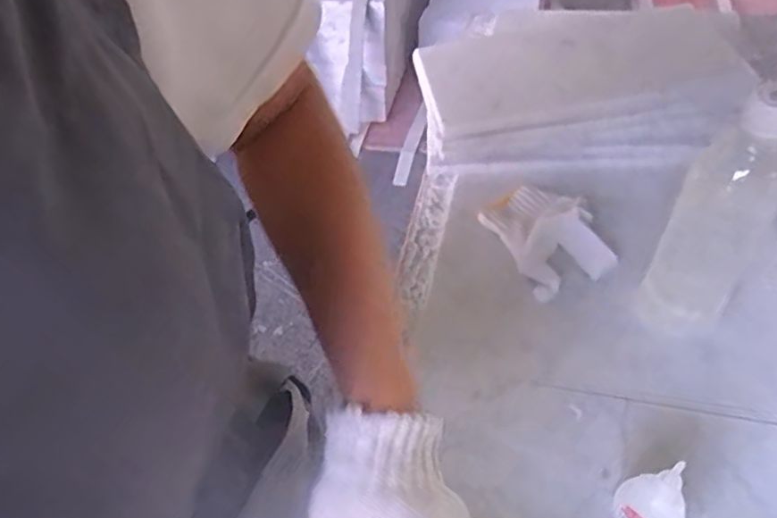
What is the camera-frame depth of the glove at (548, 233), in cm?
59.9
